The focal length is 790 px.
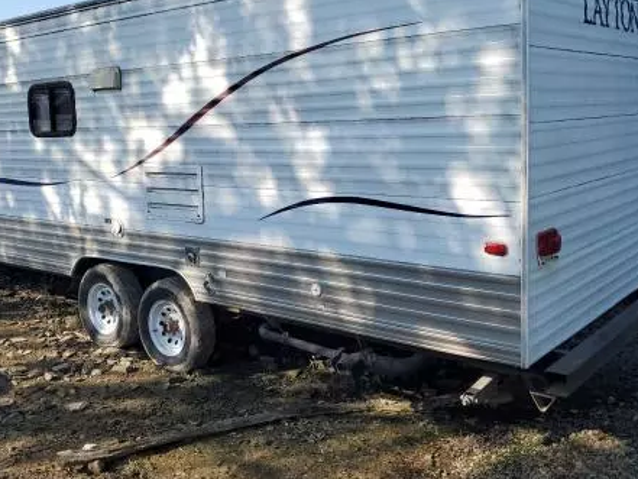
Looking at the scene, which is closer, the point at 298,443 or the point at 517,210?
the point at 517,210

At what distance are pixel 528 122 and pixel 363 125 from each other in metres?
1.01

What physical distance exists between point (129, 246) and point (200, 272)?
2.77ft

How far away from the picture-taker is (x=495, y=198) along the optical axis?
13.7ft

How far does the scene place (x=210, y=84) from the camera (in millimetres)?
5411

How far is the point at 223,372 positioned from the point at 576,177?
120 inches

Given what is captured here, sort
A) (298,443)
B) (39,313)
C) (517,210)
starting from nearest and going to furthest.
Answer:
1. (517,210)
2. (298,443)
3. (39,313)

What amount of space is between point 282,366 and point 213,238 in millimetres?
1314

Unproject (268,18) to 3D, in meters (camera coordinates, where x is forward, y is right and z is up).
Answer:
(5.01, -0.33, 1.42)

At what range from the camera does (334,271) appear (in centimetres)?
494

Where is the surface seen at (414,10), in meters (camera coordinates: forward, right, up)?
(4.33, 0.53, 1.26)

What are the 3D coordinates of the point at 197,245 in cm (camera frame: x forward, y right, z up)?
(572, -89, -4)

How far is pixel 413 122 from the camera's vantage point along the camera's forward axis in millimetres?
4430

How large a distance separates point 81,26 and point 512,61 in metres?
3.79

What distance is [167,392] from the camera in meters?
5.85

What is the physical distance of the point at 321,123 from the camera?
4.84 metres

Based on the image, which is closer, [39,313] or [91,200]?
[91,200]

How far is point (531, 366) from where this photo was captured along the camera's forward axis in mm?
4432

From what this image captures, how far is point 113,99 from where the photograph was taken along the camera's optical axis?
6.11 meters

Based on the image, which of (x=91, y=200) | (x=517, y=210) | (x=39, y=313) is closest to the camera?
(x=517, y=210)

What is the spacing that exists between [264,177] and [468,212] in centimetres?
150

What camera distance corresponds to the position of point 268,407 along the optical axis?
18.1 feet
